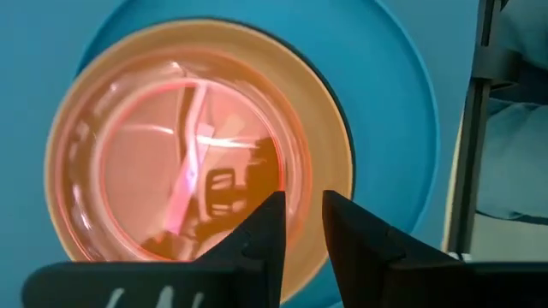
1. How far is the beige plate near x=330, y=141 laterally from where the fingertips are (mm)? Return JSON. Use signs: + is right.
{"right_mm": 23}
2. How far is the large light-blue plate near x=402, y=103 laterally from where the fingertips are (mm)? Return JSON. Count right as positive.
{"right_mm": 79}
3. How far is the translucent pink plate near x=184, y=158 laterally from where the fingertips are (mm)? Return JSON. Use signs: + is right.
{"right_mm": -68}
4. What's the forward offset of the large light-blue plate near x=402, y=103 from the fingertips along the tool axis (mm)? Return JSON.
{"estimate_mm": 99}
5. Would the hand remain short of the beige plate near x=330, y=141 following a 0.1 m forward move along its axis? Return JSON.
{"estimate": false}
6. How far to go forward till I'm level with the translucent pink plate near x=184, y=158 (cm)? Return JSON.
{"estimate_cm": 6.8}
